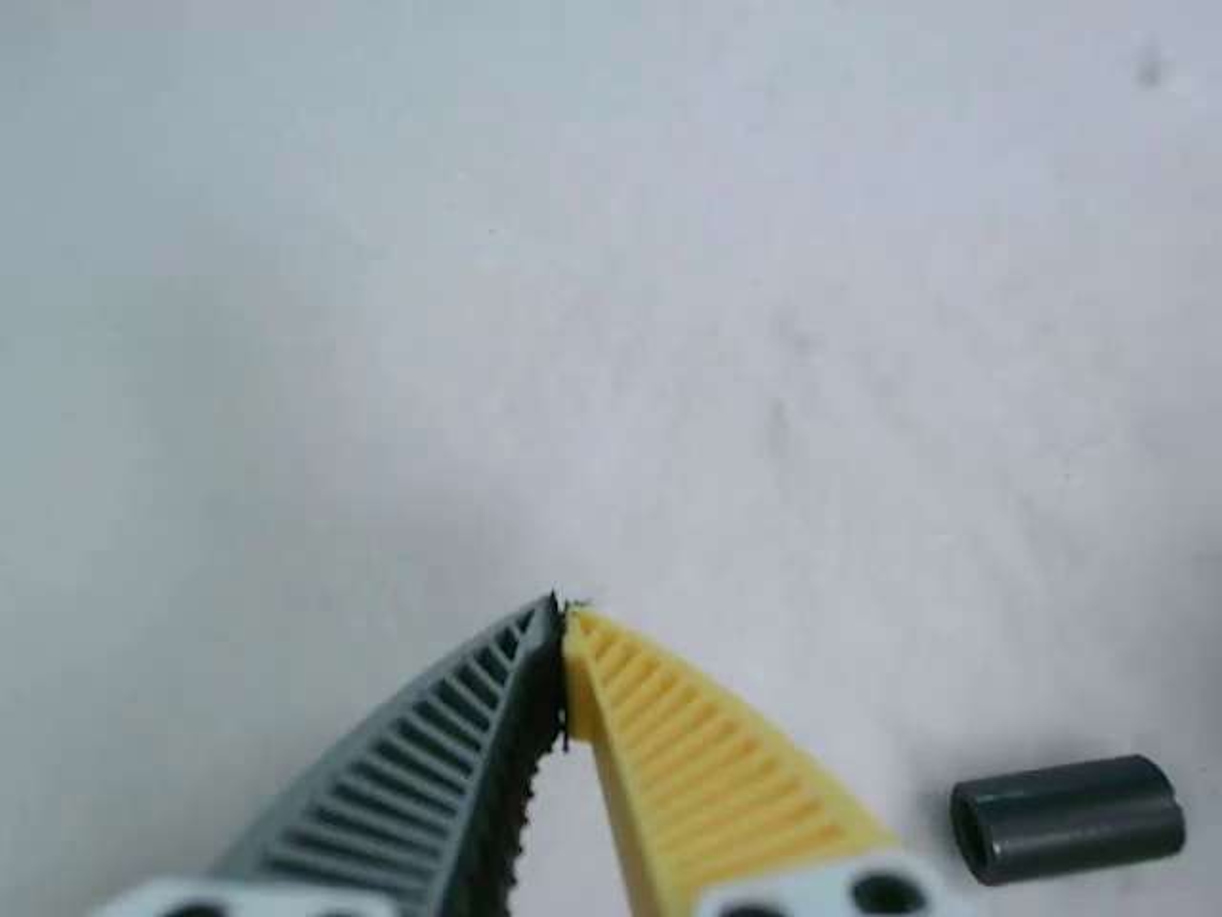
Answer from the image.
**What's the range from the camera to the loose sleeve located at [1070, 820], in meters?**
0.160 m

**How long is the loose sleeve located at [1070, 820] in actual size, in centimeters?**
4.1 cm

